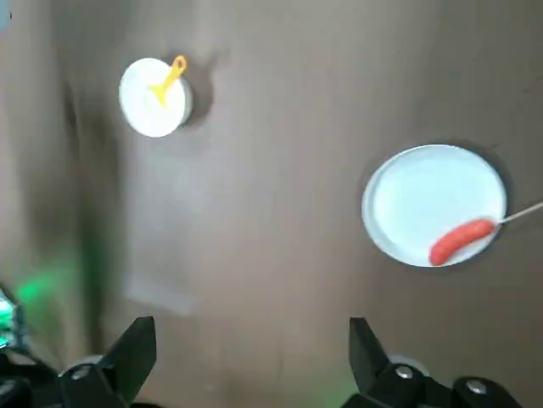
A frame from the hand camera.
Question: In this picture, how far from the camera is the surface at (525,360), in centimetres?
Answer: Depth: 50.9 centimetres.

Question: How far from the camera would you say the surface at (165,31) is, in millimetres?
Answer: 525 millimetres or so.

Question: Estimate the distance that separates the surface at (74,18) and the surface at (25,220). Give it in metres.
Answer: Around 0.468 metres.

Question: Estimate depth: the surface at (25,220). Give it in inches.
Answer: That's 29.8 inches.

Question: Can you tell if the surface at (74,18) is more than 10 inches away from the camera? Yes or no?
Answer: yes

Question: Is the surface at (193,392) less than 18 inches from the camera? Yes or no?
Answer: no

